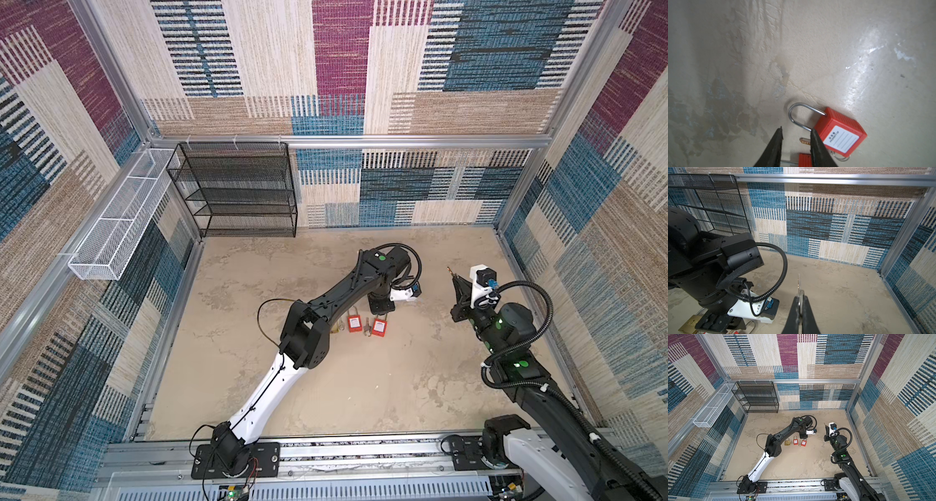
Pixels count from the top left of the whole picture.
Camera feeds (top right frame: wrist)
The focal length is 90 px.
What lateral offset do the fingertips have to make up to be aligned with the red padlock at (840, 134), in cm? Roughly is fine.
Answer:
Should be 5 centimetres to the right.
